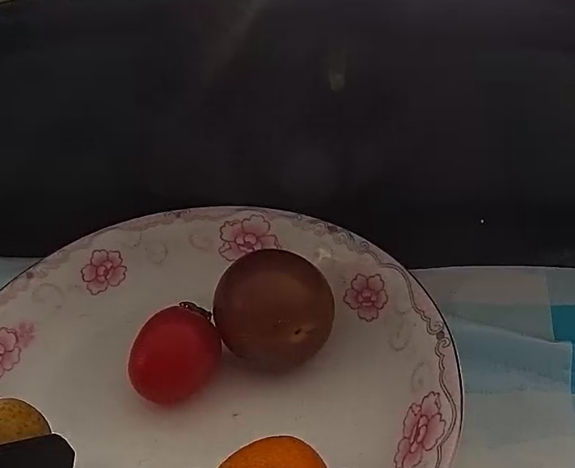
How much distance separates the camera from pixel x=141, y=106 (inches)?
8.5 in
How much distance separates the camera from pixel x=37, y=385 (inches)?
8.0 in
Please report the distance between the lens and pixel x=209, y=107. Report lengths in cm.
21.4 cm
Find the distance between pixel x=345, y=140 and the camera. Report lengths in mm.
216 mm
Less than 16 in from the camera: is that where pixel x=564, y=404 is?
yes
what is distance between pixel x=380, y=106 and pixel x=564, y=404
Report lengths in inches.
4.7 in
